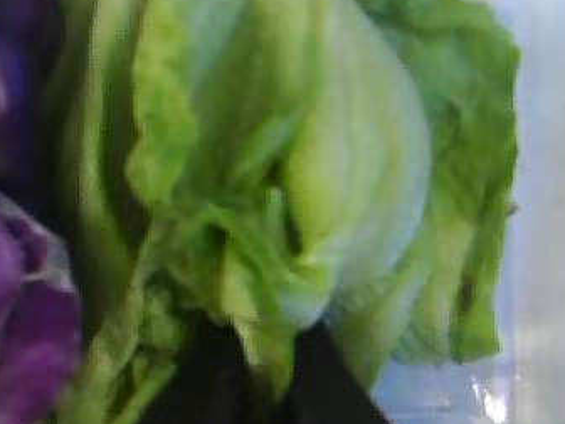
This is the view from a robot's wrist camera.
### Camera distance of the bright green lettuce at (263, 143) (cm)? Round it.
10 centimeters

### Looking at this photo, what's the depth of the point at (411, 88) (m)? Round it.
0.12 meters

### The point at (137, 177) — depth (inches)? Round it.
4 inches

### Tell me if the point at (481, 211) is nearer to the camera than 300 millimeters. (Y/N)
Y

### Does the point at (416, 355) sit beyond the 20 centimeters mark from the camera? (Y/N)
N

